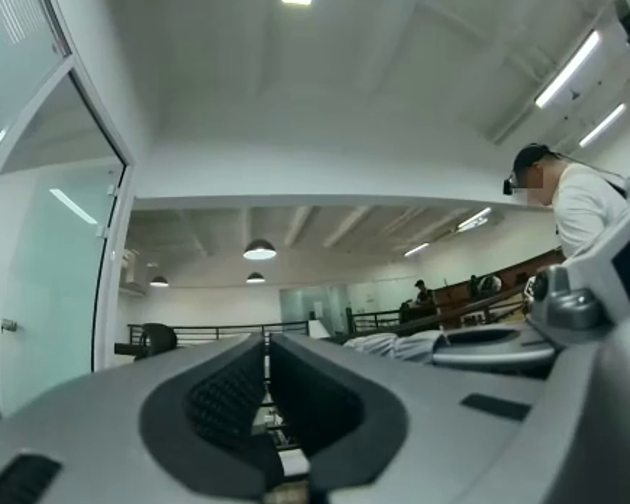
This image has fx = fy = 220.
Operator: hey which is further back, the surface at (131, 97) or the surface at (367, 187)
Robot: the surface at (367, 187)
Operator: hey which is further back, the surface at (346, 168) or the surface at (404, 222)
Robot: the surface at (404, 222)
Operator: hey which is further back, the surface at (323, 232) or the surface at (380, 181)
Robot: the surface at (323, 232)
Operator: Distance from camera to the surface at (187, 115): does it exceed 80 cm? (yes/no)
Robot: yes
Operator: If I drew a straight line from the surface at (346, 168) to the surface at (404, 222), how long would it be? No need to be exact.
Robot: 469 cm
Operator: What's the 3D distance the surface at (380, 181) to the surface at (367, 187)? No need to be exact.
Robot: 19 cm
